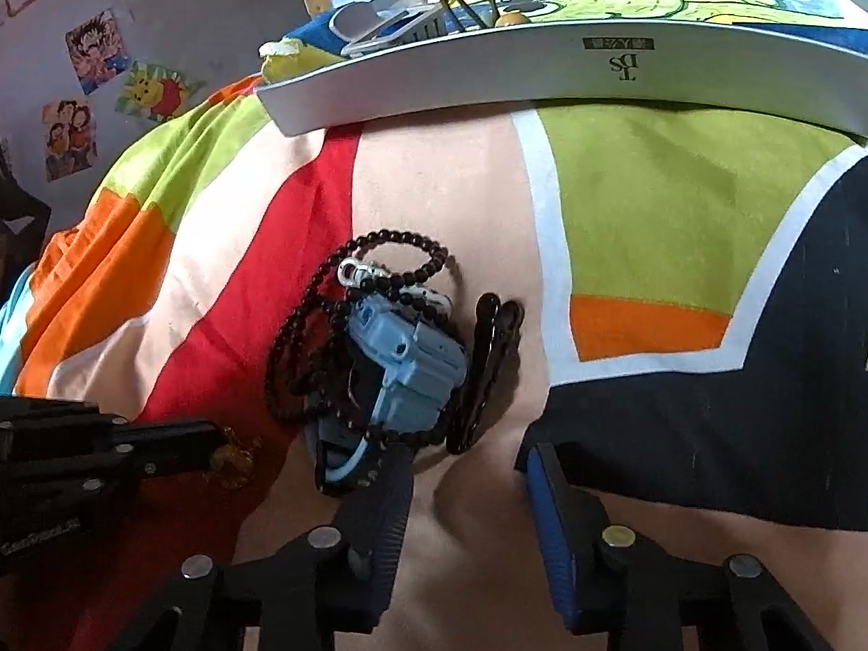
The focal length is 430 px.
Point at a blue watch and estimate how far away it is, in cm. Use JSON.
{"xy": [407, 368], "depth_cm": 12.9}
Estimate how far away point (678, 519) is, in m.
0.099
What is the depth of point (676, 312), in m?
0.114
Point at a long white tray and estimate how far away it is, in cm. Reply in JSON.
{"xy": [617, 77], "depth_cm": 12.2}
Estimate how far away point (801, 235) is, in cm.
9.5
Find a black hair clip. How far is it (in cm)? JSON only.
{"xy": [488, 371], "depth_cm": 14.7}
